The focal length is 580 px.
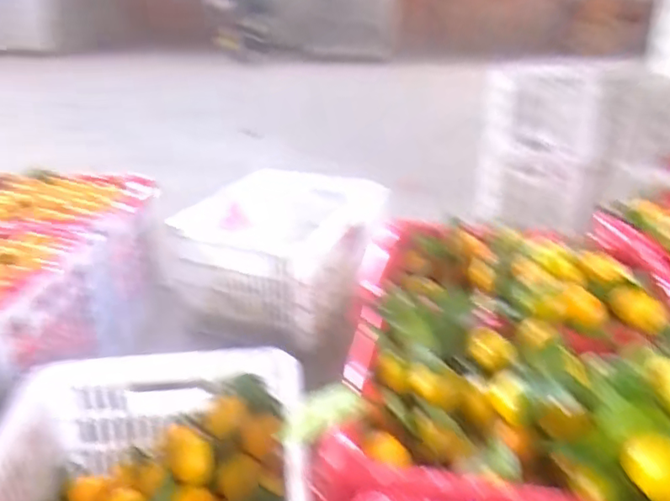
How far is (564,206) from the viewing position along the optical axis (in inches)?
81.05

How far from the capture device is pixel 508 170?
6.945ft

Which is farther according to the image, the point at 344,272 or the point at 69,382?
the point at 344,272

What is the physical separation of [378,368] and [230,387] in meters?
0.233

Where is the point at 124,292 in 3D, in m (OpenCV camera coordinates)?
(-0.515, 0.104, 1.412)

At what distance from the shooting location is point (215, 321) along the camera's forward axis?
142.3 centimetres

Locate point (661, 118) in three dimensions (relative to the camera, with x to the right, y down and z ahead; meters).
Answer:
(0.953, -0.385, 1.687)

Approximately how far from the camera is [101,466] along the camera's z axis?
0.866 m

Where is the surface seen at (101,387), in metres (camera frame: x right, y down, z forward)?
(-0.333, 0.196, 0.823)

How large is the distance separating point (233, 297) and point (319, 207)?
0.428m

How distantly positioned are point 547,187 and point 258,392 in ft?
5.115

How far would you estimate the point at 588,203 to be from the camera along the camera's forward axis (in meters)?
2.028

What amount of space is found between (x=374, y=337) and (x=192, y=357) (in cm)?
25.9

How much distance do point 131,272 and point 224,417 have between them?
26.42 inches

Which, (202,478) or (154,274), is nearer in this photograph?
(202,478)

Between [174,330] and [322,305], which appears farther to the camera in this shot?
[174,330]

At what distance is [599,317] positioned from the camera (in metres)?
0.846

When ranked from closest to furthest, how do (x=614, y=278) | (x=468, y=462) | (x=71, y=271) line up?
(x=468, y=462) → (x=614, y=278) → (x=71, y=271)

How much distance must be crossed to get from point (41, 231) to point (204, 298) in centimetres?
39.0

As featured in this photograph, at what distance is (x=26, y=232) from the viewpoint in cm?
119.9

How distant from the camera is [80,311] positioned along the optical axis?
3.584ft

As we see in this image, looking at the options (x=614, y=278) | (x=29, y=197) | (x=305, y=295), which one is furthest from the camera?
(x=29, y=197)

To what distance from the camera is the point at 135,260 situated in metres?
1.395
